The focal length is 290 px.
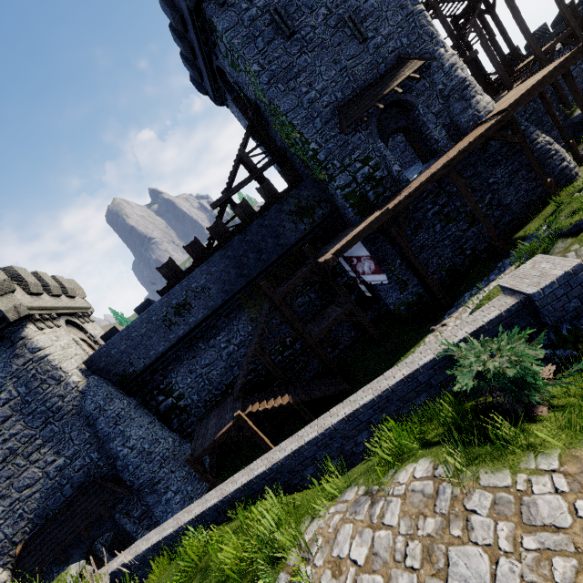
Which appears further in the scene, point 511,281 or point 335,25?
point 335,25

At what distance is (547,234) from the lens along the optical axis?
10.4 meters

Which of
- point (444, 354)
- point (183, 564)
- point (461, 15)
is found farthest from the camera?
point (461, 15)

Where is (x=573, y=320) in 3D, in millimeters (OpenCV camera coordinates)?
(5218, 531, 5395)

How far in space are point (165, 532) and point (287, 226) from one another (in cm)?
1533

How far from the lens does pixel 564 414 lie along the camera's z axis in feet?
12.7

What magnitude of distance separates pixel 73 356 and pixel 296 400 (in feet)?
42.6

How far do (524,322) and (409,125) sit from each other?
52.9 ft

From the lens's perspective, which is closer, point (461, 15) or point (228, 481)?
point (228, 481)

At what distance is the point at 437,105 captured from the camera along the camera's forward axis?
16.7 meters

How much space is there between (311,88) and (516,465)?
1815 centimetres

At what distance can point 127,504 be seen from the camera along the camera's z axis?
625 inches

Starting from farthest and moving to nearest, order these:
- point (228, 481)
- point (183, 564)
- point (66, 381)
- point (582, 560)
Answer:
1. point (66, 381)
2. point (228, 481)
3. point (183, 564)
4. point (582, 560)

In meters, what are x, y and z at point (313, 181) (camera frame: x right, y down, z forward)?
(1.42, -6.98, 18.53)

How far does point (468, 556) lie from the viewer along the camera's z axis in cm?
300

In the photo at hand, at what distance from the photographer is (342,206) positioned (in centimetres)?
1789

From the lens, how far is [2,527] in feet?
46.7

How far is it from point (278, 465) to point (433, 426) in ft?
11.4

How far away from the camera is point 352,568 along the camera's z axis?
365cm

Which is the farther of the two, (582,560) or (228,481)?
(228,481)

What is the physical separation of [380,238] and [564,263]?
11.3m

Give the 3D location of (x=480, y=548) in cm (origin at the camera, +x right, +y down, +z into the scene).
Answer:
(194, 263, 298)

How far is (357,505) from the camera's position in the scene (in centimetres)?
440
